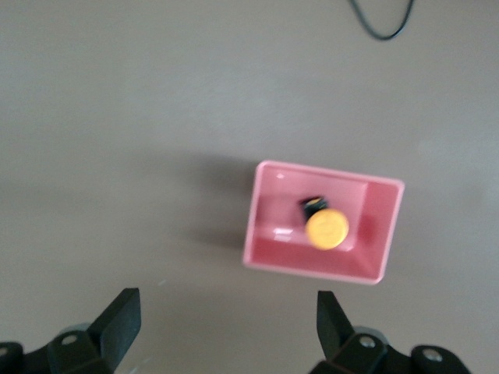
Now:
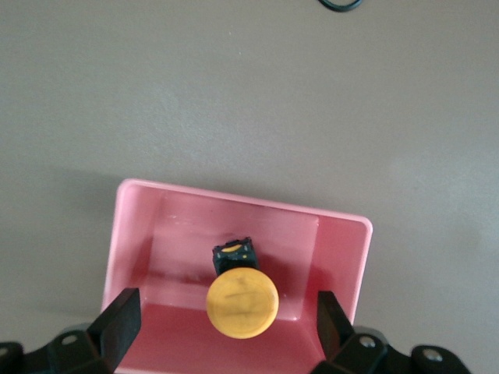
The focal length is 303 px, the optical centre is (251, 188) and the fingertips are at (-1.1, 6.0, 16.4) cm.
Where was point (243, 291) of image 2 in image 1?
[328, 221]
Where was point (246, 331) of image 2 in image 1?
[328, 244]
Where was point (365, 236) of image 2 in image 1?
[398, 193]
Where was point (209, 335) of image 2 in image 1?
[298, 254]
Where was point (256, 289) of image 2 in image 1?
[335, 220]
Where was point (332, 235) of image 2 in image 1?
[376, 194]
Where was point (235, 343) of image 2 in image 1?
[317, 256]
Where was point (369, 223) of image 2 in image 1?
[402, 184]
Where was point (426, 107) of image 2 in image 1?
[445, 105]
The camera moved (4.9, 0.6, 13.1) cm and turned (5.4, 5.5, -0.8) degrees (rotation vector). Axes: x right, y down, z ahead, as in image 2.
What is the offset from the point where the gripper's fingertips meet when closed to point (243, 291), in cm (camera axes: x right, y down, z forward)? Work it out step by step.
In image 1: (328, 221)
Lens distortion: small
Corrected for the turn = (328, 221) rotated by (-5.4, -5.5, 0.8) degrees = (298, 250)
Disparity in x = 298 - 243 = 55 px
Pixels from centre = 298 - 251 = 47 px
Depth = (focal length * move right - pixels from centre * move ahead) / disparity = (303 * 4.9 - 47 * 13.1) / 55 = (1484.7 - 615.7) / 55 = 869 / 55 = 15.8 cm
Right of the camera = (x - centre x) * depth / focal length = (243 - 251) * 15.8 / 303 = -0.4 cm
Down from the camera = (y - centre y) * depth / focal length = (291 - 188) * 15.8 / 303 = 5.4 cm
From the fingertips = (right, down, depth) - fingertips = (-0.4, 5.4, 15.8) - (-1.1, 6.0, 16.4) = (0.7, -0.6, -0.6) cm
Is that point where the fingertips would close? yes
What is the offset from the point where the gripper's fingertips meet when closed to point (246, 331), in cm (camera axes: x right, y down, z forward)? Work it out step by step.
In image 1: (328, 244)
Lens distortion: small
Corrected for the turn = (328, 244) rotated by (-5.4, -5.5, 0.8) degrees = (298, 274)
Disparity in y = 274 - 331 = -57 px
Pixels from centre = 274 - 188 = 86 px
Depth = (focal length * move down - pixels from centre * move ahead) / disparity = (303 * 0.6 - 86 * 13.1) / (-57) = (181.8 - 1126.6) / (-57) = -944.8 / (-57) = 16.6 cm
Right of the camera = (x - centre x) * depth / focal length = (246 - 251) * 16.6 / 303 = -0.3 cm
Down from the camera = (y - centre y) * depth / focal length = (331 - 188) * 16.6 / 303 = 7.8 cm
From the fingertips = (right, down, depth) - fingertips = (-0.3, 7.8, 16.6) - (-1.1, 6.0, 16.4) = (0.8, 1.8, 0.2) cm
Is that point where the fingertips would close? no
